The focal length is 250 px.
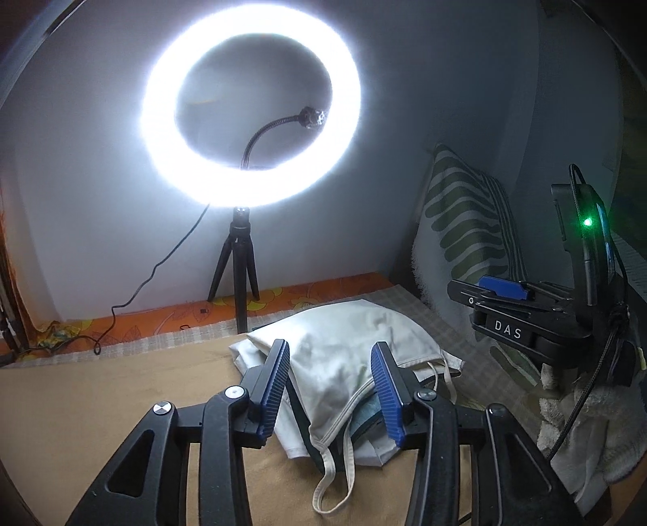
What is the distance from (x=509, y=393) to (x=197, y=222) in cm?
65.9

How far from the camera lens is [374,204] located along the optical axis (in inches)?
22.12

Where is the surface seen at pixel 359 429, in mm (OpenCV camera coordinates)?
(38, 170, 243)

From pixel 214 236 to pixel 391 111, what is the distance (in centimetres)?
43.7

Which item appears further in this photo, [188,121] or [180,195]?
[180,195]

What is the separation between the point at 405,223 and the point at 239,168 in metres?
0.51

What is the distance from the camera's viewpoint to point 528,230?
0.79 m

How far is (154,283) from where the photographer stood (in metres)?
0.36

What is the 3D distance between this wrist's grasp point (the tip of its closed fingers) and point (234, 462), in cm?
8.6

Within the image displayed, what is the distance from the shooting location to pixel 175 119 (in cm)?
20.5

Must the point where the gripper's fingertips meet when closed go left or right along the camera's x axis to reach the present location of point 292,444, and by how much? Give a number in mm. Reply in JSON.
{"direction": "left", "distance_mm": 34}

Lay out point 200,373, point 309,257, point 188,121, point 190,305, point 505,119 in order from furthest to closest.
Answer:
point 505,119, point 309,257, point 190,305, point 200,373, point 188,121

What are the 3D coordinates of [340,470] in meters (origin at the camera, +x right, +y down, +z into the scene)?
(0.015, 0.199, 0.202)

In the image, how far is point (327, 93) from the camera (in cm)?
25.1

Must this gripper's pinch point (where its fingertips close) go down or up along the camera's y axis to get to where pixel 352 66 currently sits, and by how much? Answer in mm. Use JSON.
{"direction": "up", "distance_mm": 273}

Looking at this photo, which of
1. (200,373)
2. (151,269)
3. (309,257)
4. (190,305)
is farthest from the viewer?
(309,257)

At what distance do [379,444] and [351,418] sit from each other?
53mm

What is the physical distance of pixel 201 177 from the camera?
0.27m

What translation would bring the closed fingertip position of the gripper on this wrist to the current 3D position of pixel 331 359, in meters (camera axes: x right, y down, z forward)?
(0.007, 0.064, 0.164)

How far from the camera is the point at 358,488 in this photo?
207 mm

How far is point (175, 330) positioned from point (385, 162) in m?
0.54

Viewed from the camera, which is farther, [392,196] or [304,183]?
[392,196]

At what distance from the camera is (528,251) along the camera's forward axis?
0.80m

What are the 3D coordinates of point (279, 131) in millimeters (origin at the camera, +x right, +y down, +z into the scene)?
(-63, -200, 289)

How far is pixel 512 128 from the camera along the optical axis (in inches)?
26.65

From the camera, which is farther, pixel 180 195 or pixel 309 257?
pixel 309 257

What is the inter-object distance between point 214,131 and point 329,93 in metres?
0.15
